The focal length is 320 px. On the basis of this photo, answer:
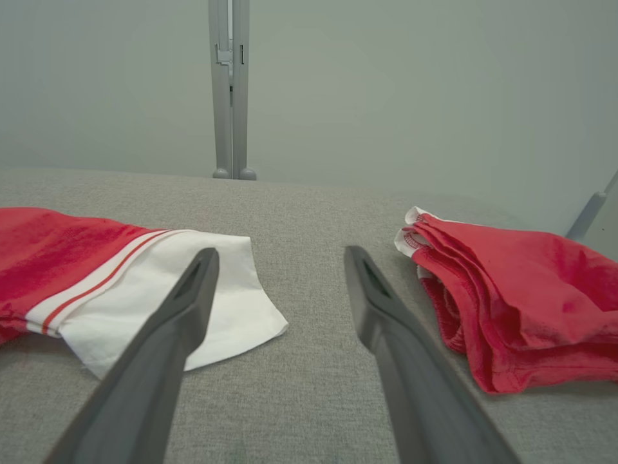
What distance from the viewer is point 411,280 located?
0.921 ft

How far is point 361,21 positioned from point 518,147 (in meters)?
0.421

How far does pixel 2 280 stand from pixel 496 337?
1.015 ft

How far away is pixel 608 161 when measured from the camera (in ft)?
2.489

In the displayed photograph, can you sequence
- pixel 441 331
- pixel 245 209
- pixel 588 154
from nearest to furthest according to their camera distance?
pixel 441 331 → pixel 245 209 → pixel 588 154

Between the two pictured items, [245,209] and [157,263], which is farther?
[245,209]

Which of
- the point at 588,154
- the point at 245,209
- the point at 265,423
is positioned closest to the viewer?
the point at 265,423

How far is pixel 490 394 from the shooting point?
0.650 feet

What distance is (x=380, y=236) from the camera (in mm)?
333

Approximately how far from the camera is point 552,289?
0.731ft

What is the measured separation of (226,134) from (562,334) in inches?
21.71

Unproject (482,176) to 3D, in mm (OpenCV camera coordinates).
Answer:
(368, -118, 724)

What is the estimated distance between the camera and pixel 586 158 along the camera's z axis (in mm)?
745

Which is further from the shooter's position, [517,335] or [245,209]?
[245,209]

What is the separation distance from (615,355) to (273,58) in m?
0.552

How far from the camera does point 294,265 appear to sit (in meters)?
0.272

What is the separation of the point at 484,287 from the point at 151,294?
210mm

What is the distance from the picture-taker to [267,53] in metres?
0.528

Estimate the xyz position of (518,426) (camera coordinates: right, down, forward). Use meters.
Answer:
(0.121, 0.113, 0.194)

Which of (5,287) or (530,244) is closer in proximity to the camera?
(5,287)

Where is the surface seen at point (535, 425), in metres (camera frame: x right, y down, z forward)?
(0.132, 0.113, 0.196)

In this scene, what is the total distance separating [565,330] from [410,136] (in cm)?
51.7

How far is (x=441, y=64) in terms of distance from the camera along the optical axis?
0.584 meters
